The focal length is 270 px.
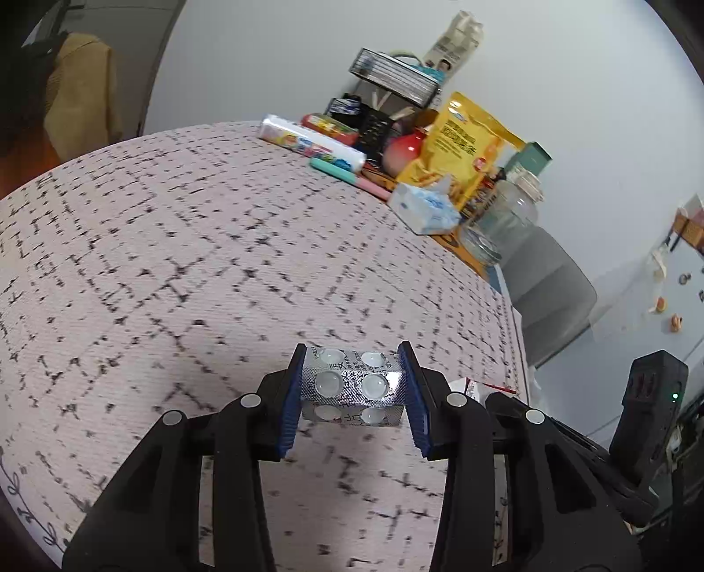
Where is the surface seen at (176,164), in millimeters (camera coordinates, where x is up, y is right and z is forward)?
(145, -216, 261)

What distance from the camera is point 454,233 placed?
594 millimetres

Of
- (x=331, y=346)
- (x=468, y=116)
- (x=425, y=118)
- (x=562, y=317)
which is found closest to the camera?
(x=331, y=346)

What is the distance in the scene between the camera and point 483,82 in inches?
24.80

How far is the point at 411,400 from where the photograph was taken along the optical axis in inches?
3.61

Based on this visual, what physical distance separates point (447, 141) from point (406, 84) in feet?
0.86

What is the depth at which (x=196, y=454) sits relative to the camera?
6.0 centimetres

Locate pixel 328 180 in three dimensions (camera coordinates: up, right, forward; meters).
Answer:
(0.171, -0.038, 0.430)

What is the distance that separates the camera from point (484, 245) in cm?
52.9

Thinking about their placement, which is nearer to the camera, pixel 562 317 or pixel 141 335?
pixel 141 335

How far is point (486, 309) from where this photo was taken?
405mm

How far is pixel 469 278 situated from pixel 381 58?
671 mm

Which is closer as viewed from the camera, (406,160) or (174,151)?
(174,151)

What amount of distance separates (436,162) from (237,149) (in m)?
0.43

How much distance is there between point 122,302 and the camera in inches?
5.35

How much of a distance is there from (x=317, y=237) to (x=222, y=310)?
0.15 metres

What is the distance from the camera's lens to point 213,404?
0.437ft
